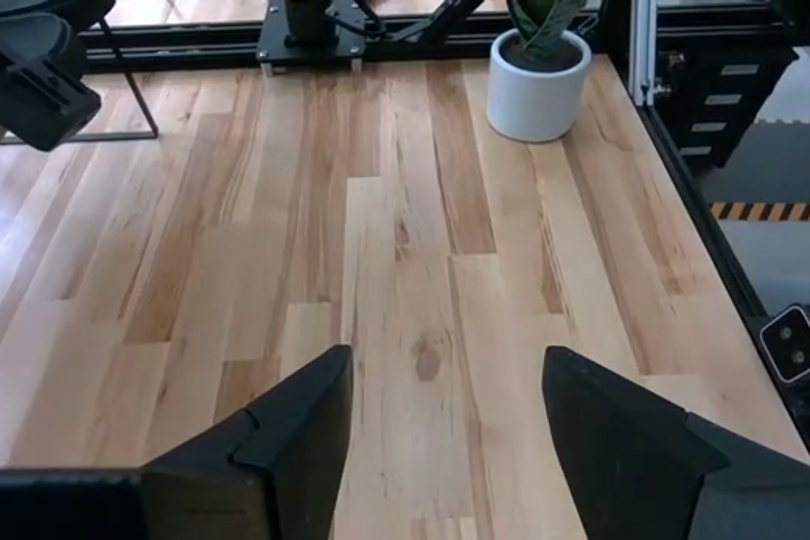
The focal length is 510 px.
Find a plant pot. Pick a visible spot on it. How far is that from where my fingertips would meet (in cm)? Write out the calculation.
Where the fingertips would meet: at (458, 372), depth ≈ 11.0 cm
Plant pot: at (535, 98), depth ≈ 48.1 cm
Ahead = object depth − fingertip depth = 48.1 − 11.0 = 37.1 cm
Right of the fingertips ≈ 10.8 cm
Down from the fingertips ≈ -19.7 cm
Distance = √(ahead² + right² + down²) = √(37.1² + 10.8² + (-19.7)²) = 43.4 cm
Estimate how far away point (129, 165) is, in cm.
50.9
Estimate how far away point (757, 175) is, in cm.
173.2
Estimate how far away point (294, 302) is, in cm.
40.9
